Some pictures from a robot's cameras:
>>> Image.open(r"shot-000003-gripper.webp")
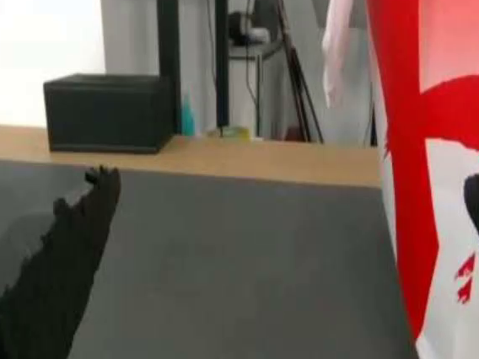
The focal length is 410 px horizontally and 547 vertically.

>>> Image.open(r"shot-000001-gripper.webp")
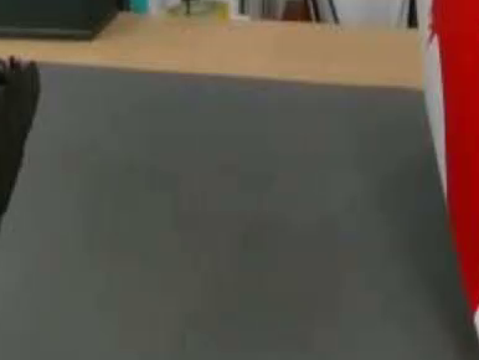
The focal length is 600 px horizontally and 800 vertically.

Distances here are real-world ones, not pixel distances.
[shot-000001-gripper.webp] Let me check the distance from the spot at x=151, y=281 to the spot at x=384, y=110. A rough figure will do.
300 millimetres
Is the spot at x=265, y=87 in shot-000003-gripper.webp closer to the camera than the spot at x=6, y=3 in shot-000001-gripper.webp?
no
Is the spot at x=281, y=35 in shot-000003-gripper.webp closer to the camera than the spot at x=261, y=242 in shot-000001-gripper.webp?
no
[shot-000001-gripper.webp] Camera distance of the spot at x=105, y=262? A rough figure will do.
382 millimetres
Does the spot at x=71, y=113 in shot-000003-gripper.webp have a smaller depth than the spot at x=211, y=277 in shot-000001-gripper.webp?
no
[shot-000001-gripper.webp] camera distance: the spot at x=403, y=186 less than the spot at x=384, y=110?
yes
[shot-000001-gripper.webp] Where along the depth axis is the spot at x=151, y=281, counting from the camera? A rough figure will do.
368 millimetres
